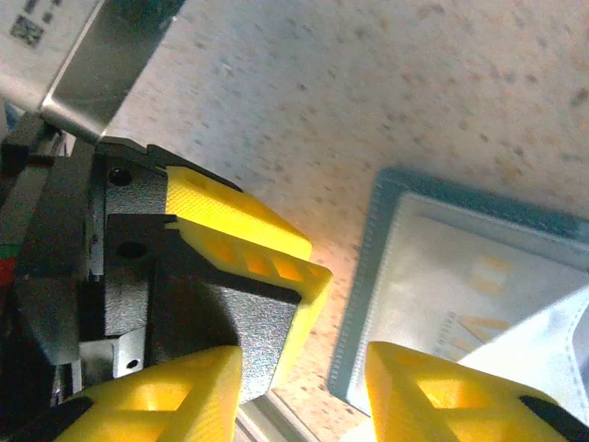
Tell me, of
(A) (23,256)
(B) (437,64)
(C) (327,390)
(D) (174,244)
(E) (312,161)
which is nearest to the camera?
(A) (23,256)

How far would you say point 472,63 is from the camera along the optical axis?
10.2 cm

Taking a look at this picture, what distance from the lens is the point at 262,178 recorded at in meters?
0.16

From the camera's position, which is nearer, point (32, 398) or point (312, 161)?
point (32, 398)

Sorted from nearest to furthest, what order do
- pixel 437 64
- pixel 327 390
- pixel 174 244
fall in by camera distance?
1. pixel 174 244
2. pixel 437 64
3. pixel 327 390

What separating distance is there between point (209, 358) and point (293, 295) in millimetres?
27

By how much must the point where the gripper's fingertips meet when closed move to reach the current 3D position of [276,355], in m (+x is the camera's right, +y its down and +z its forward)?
(-0.007, 0.002, 0.008)

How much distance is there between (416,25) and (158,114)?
0.470ft

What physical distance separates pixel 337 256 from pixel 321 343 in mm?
48

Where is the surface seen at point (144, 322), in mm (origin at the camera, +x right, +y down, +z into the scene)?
(-35, 22, 82)

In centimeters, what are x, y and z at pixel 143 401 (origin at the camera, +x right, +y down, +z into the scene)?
(-3.0, 3.5, 7.1)

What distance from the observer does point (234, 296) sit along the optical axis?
8.3cm

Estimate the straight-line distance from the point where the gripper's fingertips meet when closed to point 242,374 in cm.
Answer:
1.8

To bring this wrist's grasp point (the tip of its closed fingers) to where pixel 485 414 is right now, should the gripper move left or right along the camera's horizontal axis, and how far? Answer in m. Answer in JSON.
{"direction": "right", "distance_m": 0.029}

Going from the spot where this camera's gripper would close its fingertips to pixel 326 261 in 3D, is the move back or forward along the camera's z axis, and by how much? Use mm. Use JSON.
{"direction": "forward", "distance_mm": 62}

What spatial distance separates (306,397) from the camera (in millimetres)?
188

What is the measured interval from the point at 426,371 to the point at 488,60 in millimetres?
85

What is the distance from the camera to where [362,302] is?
14.7 cm

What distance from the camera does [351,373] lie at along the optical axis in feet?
0.51

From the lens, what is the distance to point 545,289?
0.10m

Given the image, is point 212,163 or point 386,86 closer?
point 386,86

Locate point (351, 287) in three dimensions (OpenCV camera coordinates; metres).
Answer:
(0.023, 0.026, 0.150)

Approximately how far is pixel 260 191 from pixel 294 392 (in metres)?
0.11

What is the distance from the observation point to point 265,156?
15.9 cm

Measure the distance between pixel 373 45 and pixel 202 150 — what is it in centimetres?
10.1

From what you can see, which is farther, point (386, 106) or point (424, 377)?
point (386, 106)

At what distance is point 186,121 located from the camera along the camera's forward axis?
184 millimetres
